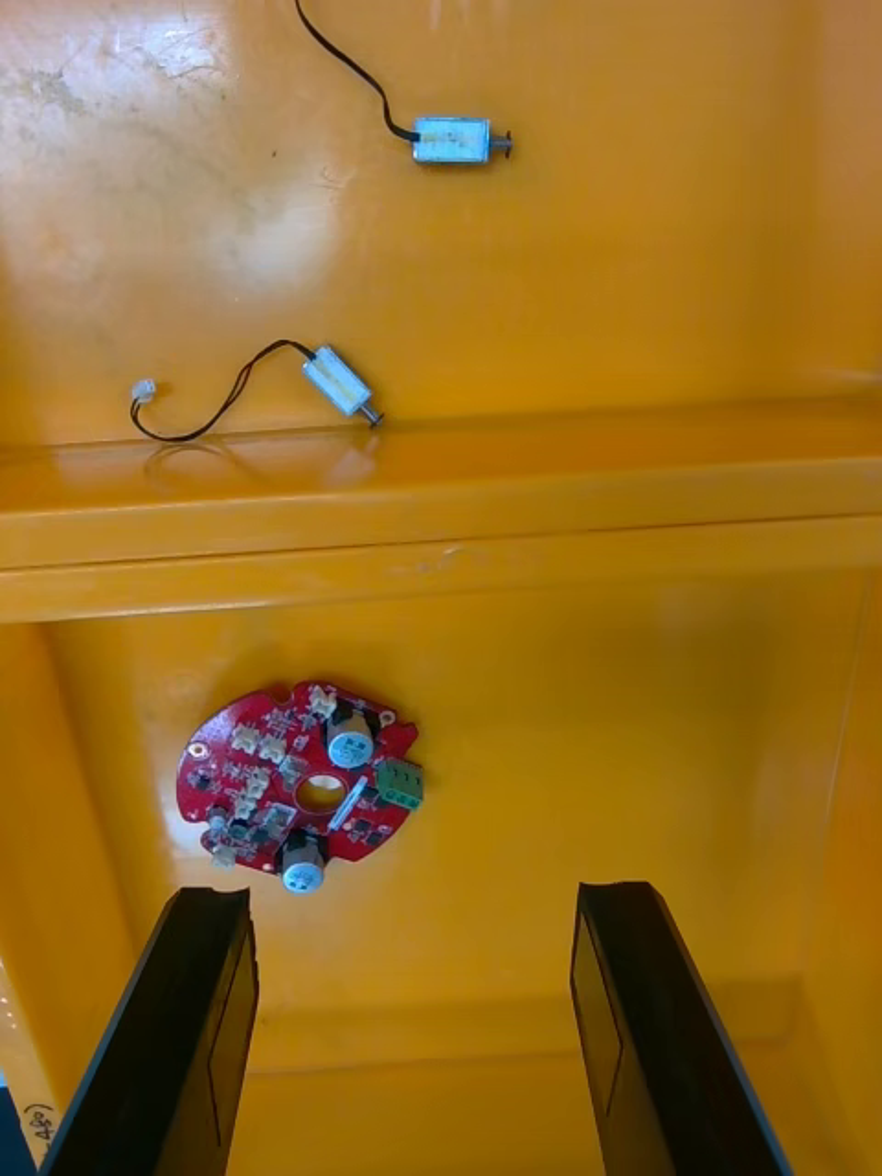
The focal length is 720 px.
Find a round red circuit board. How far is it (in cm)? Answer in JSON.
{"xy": [296, 781], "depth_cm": 27.1}
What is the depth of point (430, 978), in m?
0.33
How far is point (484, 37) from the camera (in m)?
0.20
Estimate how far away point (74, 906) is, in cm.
27.3
